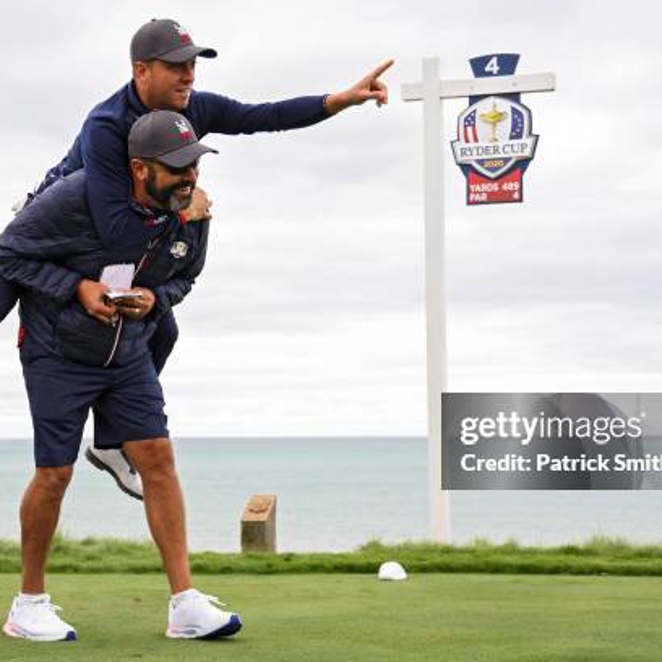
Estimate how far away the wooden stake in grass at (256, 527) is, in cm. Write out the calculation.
Edges: (258, 494), (258, 553)
True span ≈ 39.0 cm
Span in pixels = 553 - 494 = 59 px
Focal length ≈ 1260 px
Depth = focal length * true span / span in pixels = 1260 * 39.0 / 59 = 832.9 cm
